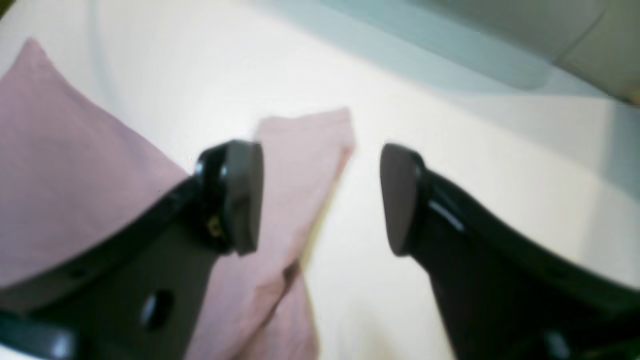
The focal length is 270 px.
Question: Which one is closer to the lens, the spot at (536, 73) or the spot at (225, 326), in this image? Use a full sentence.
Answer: Between the spot at (225, 326) and the spot at (536, 73), the nearer to the camera turns out to be the spot at (225, 326).

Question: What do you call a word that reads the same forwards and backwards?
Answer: A palindrome

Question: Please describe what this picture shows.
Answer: Two dark gripper fingers are held over a crumpled mauve cloth on a white surface, with a pale grey object at the top right.

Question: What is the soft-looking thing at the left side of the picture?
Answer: A piece of mauve cloth

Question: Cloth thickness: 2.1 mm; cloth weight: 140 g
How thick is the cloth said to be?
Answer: 2.1 mm

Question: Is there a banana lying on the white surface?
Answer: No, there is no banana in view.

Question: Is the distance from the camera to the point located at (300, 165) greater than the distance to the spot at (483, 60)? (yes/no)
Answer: no

